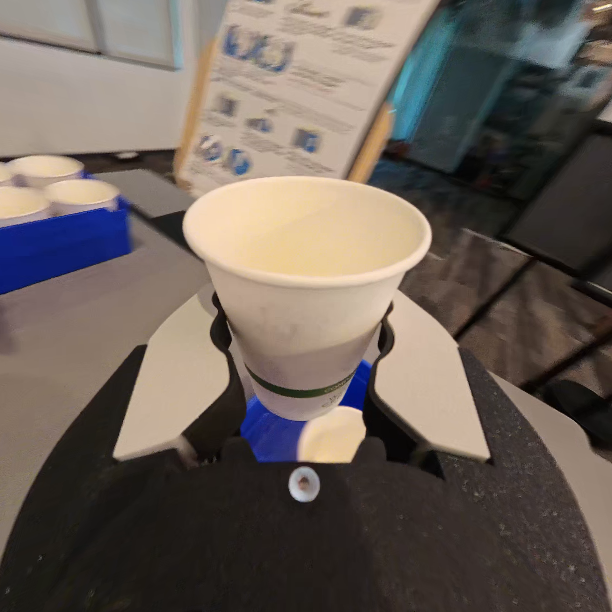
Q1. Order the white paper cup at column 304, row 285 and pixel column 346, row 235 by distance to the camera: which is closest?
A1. The white paper cup at column 304, row 285 is closer.

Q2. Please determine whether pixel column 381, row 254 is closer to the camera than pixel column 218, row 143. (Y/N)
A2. Y

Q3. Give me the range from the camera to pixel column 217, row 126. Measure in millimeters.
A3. Close to 415 millimetres.

